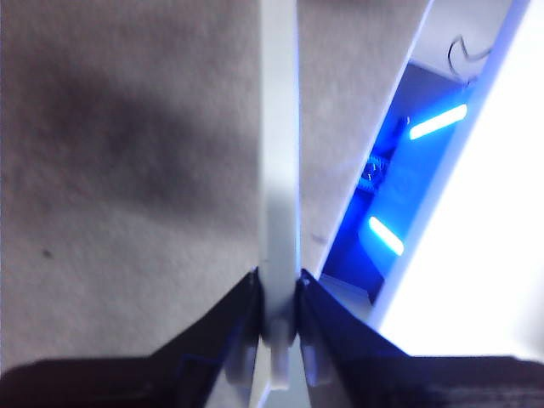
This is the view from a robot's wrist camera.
Query: distance from the handle at x=279, y=169 to pixel x=218, y=332? Roughly is fine. Reply in plain English.
Result: The distance separating the handle at x=279, y=169 and pixel x=218, y=332 is roughly 5 cm.
Query: Measure how far pixel x=323, y=320 and pixel x=530, y=223 are from each other. Roughly is fine. Reply in plain English.
Result: Going straight from pixel x=323, y=320 to pixel x=530, y=223 covers 20 cm.
Query: How far is it from pixel x=246, y=187 over to pixel x=38, y=227? Roughly is fine. Reply in plain English.
Result: The Euclidean distance from pixel x=246, y=187 to pixel x=38, y=227 measures 12 cm.
Query: Looking at this photo, what's the depth of the handle at x=279, y=169? Roughly is fine. Reply in plain English.
Result: The camera sees the handle at x=279, y=169 at a depth of 11 cm.
Query: Where along the depth axis is pixel x=38, y=227, counting from the camera? Roughly is fine. Reply in plain English.
Result: From the viewpoint of this photo, pixel x=38, y=227 is 22 cm away.
Query: Pixel x=530, y=223 — depth? Roughly is fine. Reply in plain English.
Result: The range from the camera to pixel x=530, y=223 is 24 cm.
Query: I want to know how far pixel x=511, y=363 is from the camera. Roughly is fine. Reply in plain English.
Result: Pixel x=511, y=363 appears at a camera distance of 6 cm.
